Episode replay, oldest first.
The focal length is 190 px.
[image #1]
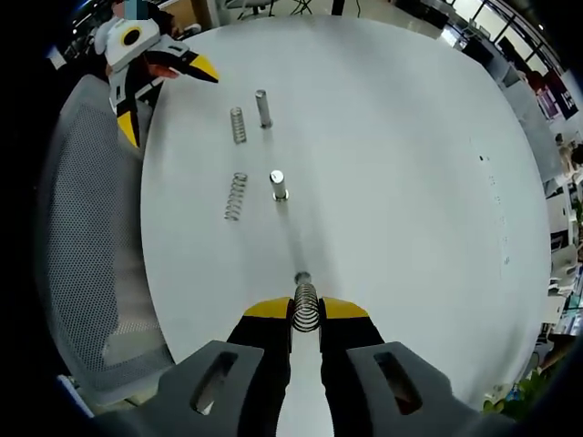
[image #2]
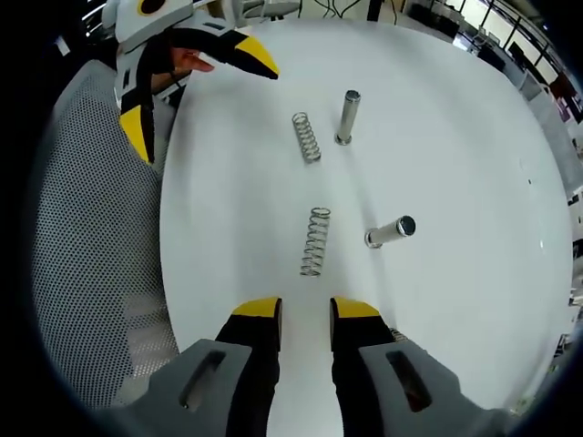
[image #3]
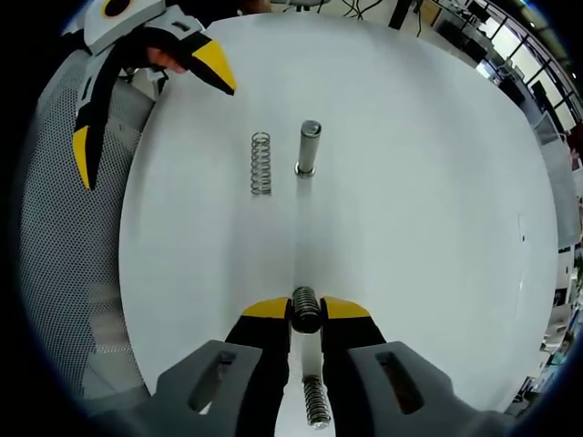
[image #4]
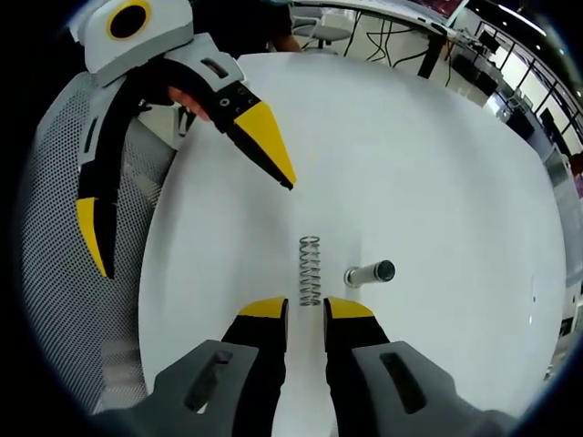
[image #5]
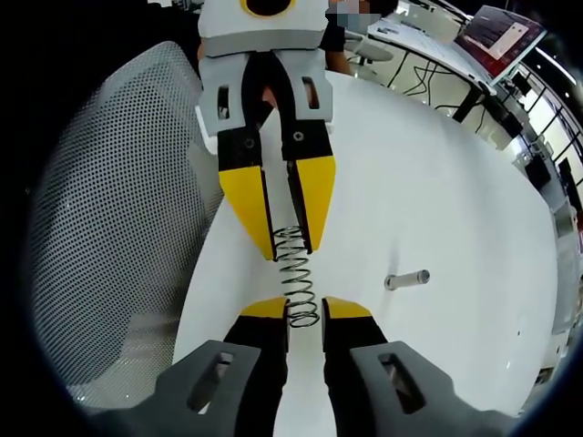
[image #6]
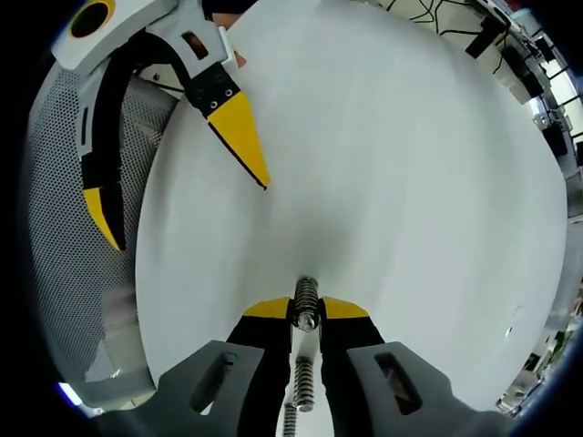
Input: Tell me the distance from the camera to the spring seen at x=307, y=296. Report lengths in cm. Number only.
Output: 11.3
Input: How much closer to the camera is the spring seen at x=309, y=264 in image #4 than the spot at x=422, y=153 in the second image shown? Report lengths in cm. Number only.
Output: 2.3
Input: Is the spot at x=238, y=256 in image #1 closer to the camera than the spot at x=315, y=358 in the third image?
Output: No.
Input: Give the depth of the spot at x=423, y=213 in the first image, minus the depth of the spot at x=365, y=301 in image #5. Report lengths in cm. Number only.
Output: 4.5
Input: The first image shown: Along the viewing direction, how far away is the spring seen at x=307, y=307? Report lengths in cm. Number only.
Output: 11.2
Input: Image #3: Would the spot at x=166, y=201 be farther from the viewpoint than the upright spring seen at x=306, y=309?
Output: Yes.
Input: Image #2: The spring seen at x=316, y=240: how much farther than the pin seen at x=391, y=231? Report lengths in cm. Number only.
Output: 4.7
